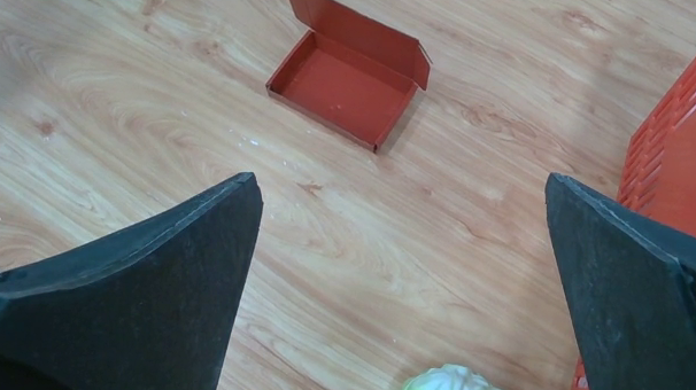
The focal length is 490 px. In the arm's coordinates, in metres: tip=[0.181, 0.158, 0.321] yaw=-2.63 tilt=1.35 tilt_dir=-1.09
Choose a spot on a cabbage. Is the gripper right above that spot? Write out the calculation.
Cabbage: pixel (448, 384)
Where the gripper would land: (361, 312)
Gap right in the picture ≈ 0.062 m
Gap up in the picture ≈ -0.055 m
Picture right, in the arm's axes = (cos(yaw), sin(yaw)) = (cos(-2.63), sin(-2.63)) = (-0.872, -0.490)
Picture up, in the arm's axes = (-sin(yaw), cos(yaw)) = (0.490, -0.872)
Move = gap right × picture right + gap up × picture up = 0.062 × (-0.872, -0.490) + (-0.055) × (0.490, -0.872) = (-0.081, 0.018) m
Target = tip + move = (0.181, 0.158) + (-0.081, 0.018) = (0.100, 0.176) m
Length of the move = √((-0.081)² + 0.018²) = 0.083 m
Lined up (within 0.02 m)? 0.083 ≥ 0.02, so no
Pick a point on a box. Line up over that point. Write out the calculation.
Box: pixel (350, 75)
Where the gripper would land: (361, 312)
Gap right in the picture ≈ -0.020 m
Gap up in the picture ≈ 0.240 m
Picture right, in the arm's axes = (cos(yaw), sin(yaw)) = (cos(-2.63), sin(-2.63)) = (-0.872, -0.490)
Picture up, in the arm's axes = (-sin(yaw), cos(yaw)) = (0.490, -0.872)
Move = gap right × picture right + gap up × picture up = -0.020 × (-0.872, -0.490) + 0.240 × (0.490, -0.872) = (0.135, -0.199) m
Target = tip + move = (0.181, 0.158) + (0.135, -0.199) = (0.316, -0.041) m
Length of the move = √(0.135² + (-0.199)²) = 0.240 m
Lined up before the move (within 0.02 m)? 0.240 ≥ 0.02, so no
